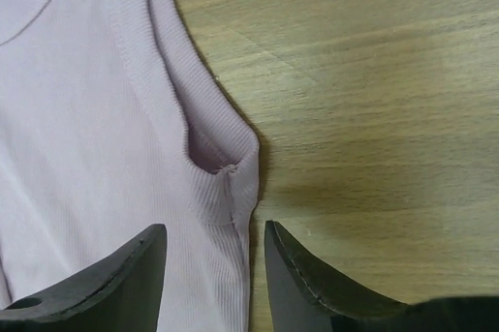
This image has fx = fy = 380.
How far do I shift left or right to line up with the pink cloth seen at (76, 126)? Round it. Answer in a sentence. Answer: The horizontal offset in the image from the tool tip to the pink cloth seen at (76, 126) is 8 centimetres to the left.
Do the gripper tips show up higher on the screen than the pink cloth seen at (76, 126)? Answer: Nope.
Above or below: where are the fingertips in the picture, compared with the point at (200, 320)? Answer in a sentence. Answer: The fingertips appear above the point at (200, 320) in the picture.
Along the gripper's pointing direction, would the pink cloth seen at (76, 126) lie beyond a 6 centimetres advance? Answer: Yep
